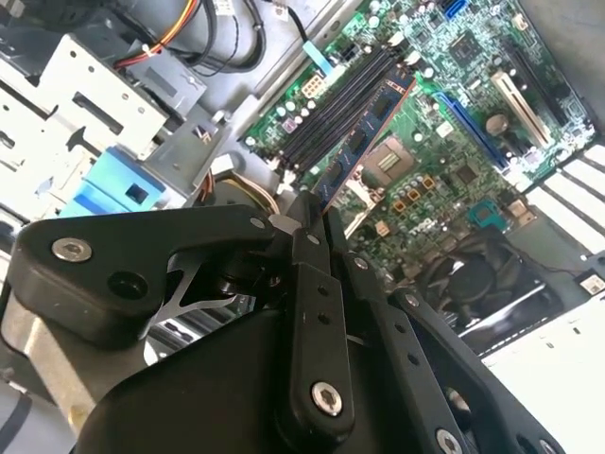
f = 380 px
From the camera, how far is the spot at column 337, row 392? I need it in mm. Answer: 65mm, roughly.
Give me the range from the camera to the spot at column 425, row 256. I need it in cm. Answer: Roughly 42.6cm.
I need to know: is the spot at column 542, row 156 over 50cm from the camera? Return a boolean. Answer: False
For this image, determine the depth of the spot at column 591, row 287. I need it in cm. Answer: 26.3cm.
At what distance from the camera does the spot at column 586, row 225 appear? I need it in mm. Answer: Somewhere near 309mm.
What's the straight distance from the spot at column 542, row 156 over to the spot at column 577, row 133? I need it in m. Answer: It comes to 0.034m.
